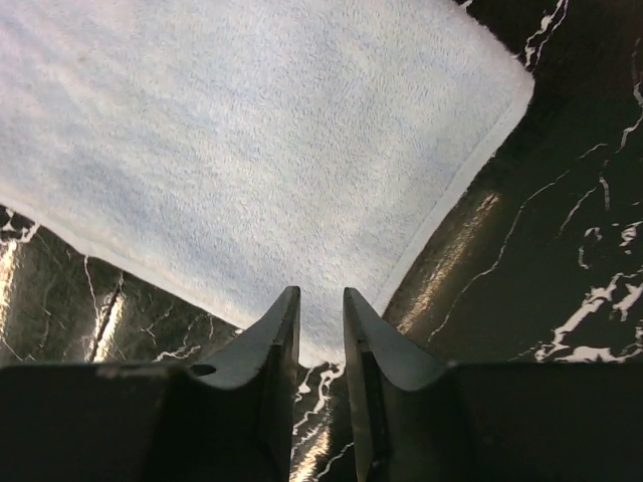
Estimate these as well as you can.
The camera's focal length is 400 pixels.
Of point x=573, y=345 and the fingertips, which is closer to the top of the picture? the fingertips
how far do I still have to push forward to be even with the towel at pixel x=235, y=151 0.071 m
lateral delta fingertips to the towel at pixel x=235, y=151 0.040 m to the left
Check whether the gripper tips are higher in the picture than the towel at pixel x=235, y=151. no
